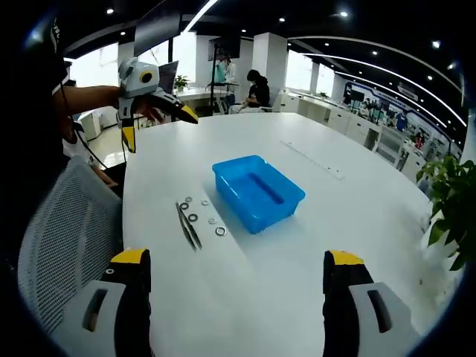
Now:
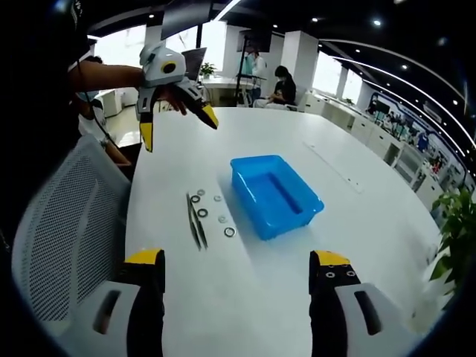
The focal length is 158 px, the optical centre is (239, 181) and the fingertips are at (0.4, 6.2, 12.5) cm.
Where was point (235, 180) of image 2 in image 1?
[219, 183]
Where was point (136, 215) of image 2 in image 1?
[130, 229]
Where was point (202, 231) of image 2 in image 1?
[195, 233]
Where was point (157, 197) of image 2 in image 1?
[148, 209]
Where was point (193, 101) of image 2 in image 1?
[171, 104]
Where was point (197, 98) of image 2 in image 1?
[174, 102]
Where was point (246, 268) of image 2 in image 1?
[239, 263]
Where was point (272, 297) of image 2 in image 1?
[268, 286]
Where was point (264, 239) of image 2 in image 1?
[253, 232]
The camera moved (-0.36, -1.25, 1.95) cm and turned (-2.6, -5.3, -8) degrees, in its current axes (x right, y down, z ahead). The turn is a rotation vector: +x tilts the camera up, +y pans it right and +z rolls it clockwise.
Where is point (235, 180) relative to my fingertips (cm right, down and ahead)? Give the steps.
In image 1: (219, 183)
Lens distortion: small
Without the rotation = (219, 183) rotated by (2.6, 5.3, 8) degrees = (234, 174)
Shift in y = 174 - 180 = -6 px, too small to triangulate
Depth ≈ 31.1 cm
Right of the camera = (x - centre x) · depth / focal length = (235 - 239) · 31.1 / 158 = -0.8 cm
Down from the camera = (y - centre y) · depth / focal length = (180 - 181) · 31.1 / 158 = -0.2 cm
From the fingertips = (right, down, depth) - fingertips = (-0.8, -0.2, 31.1) - (0.4, 6.2, 12.5) = (-1.2, -6.4, 18.6) cm
Would closing now pinch that exact spot? no
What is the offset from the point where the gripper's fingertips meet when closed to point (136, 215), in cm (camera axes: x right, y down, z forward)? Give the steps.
In image 1: (130, 229)
Lens distortion: too large to triangulate
Depth ≈ 24.0 cm
Right of the camera ≈ -18.9 cm
Down from the camera ≈ 6.1 cm
From the fingertips = (right, down, depth) - fingertips = (-18.9, 6.1, 24.0) - (0.4, 6.2, 12.5) = (-19.3, -0.1, 11.5) cm
Would closing now pinch that exact spot? no
